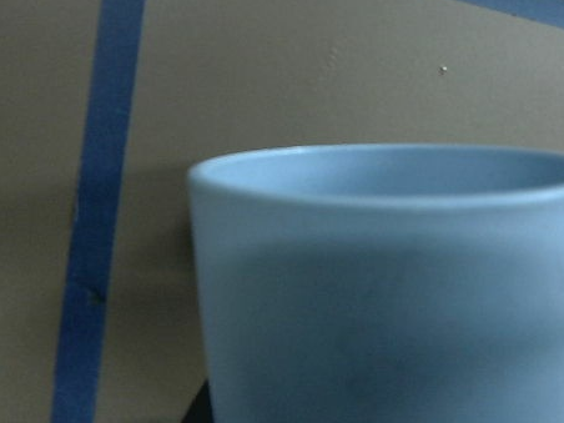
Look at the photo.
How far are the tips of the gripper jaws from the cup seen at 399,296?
57 millimetres.
